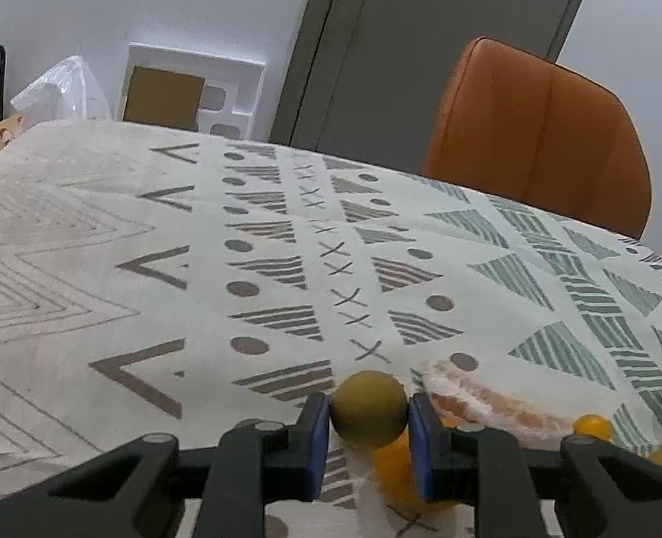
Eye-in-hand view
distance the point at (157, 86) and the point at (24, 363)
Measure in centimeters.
Roughly 142.9 centimeters in a straight line.
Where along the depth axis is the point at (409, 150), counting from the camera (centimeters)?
It's 167.9 centimeters away.
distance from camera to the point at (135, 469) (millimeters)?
Its depth is about 81 millimeters.
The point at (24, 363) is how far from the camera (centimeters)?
I'd estimate 18.8 centimeters.
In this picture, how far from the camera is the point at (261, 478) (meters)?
Looks like 0.083 meters.
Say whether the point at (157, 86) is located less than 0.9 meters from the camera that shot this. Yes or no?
no
